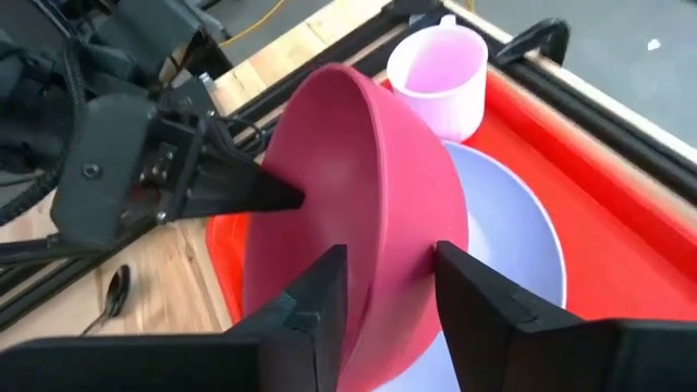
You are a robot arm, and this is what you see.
Q: The spot at <78, 129> is how far from the camera?
(1) 12 centimetres (2) 22 centimetres (3) 7 centimetres
A: (1)
Q: Relative to the spot at <281, 316>, how far back does the spot at <558, 78> sit?
(1) 11 centimetres (2) 19 centimetres (3) 55 centimetres (4) 32 centimetres
A: (4)
Q: Let me know the depth of the spot at <668, 195>.
(1) 61 centimetres (2) 31 centimetres (3) 15 centimetres (4) 8 centimetres
A: (2)
Q: Who is nearer to the camera, the spot at <402, 92> or the spot at <11, 323>?
(1) the spot at <402, 92> (2) the spot at <11, 323>
A: (1)
